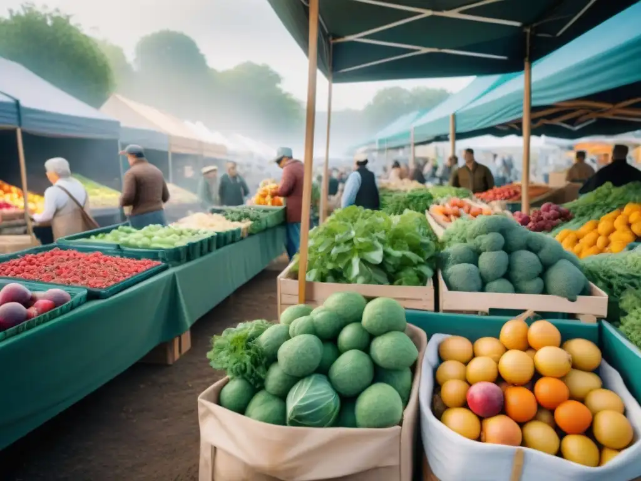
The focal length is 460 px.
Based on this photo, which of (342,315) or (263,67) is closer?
(342,315)

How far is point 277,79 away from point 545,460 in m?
74.8

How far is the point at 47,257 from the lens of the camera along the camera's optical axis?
3.33 metres

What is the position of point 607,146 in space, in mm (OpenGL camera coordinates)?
(10891, 3551, -17578)

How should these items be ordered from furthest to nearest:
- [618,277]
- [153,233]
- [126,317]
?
[153,233]
[126,317]
[618,277]

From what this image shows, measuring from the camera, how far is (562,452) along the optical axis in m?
1.41

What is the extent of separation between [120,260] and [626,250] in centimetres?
331

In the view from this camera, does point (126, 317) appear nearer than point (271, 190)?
Yes

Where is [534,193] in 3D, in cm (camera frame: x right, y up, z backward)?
(383, 85, -830)

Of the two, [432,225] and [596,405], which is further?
[432,225]

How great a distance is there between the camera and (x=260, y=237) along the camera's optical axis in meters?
5.90

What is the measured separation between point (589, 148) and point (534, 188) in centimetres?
1134

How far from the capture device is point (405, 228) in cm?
253

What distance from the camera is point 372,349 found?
1559 mm

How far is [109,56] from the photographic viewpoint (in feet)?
159

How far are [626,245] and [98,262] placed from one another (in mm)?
3639

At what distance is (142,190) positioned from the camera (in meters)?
4.91

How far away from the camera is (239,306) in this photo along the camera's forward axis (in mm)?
5215

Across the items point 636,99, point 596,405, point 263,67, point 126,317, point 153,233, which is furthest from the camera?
point 263,67

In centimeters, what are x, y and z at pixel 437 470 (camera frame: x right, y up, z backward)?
(35, -69, -139)

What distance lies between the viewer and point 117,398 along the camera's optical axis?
122 inches

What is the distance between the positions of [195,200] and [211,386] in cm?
1384

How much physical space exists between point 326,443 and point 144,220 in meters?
4.23
